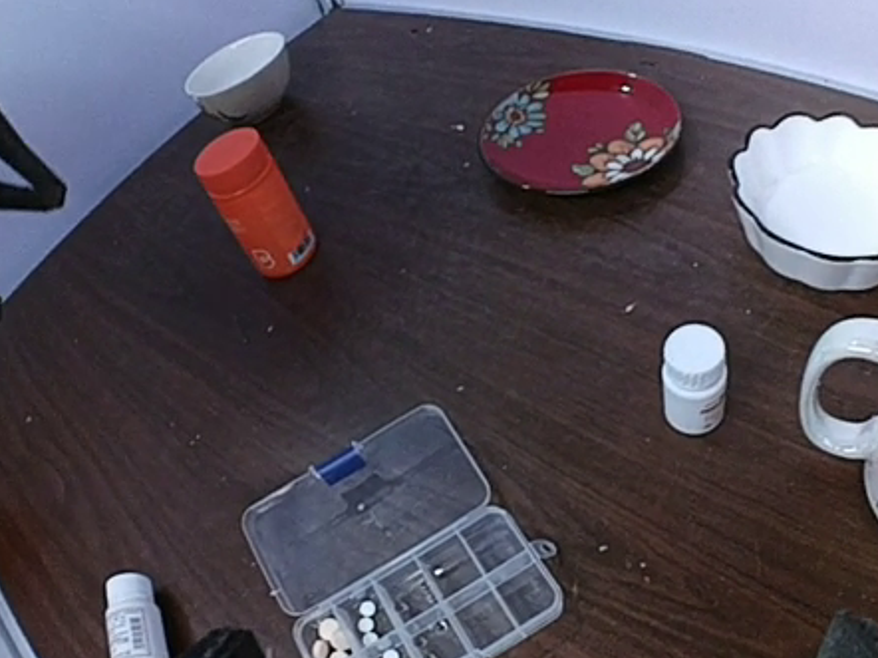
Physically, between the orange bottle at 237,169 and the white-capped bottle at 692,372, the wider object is the orange bottle.
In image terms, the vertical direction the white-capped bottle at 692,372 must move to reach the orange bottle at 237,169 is up.
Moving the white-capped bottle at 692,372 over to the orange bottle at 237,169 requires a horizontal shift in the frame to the left.
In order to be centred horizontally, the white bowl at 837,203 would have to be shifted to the left.
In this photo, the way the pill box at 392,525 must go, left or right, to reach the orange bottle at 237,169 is left.
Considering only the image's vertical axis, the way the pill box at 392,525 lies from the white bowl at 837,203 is down.
